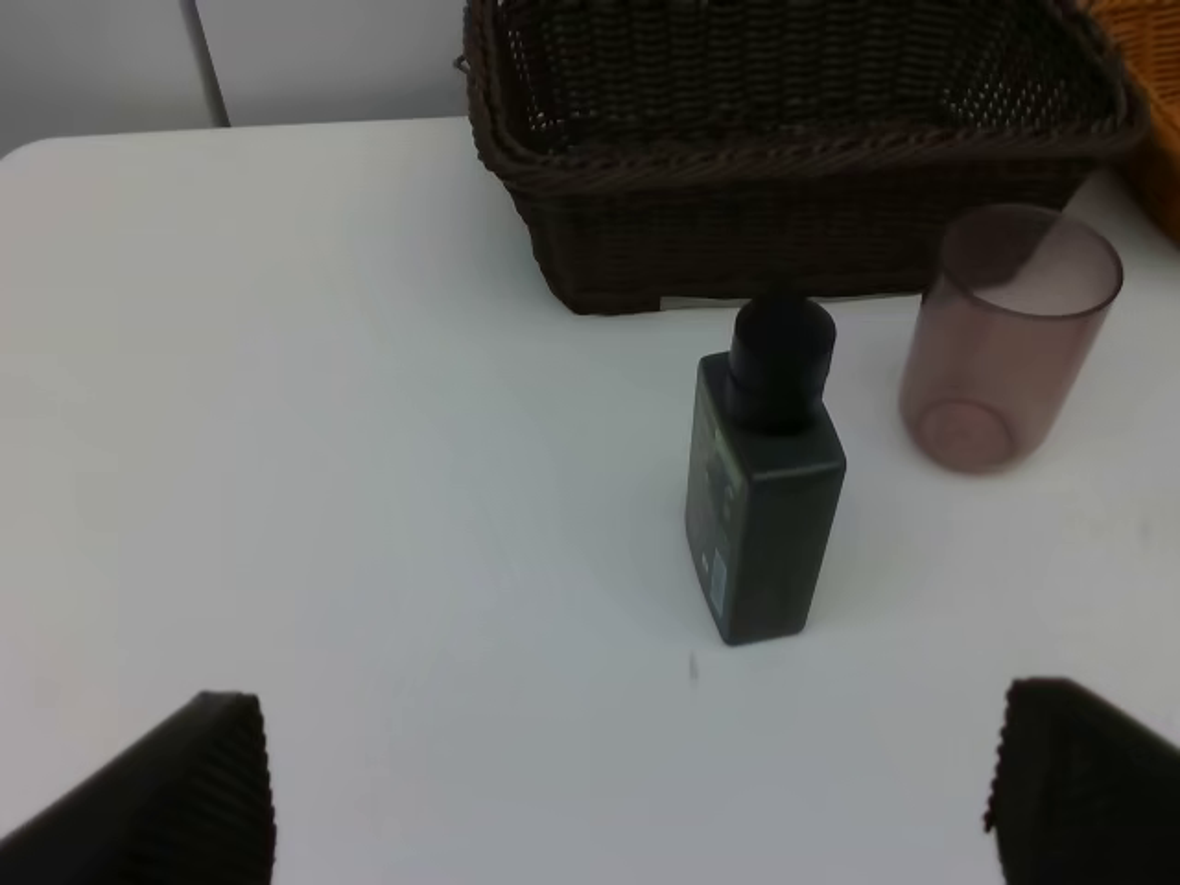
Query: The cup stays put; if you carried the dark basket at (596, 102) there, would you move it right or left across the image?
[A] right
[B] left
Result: [A]
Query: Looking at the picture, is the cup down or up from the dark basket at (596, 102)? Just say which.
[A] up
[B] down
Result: [B]
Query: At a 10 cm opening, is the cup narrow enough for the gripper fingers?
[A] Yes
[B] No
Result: [A]
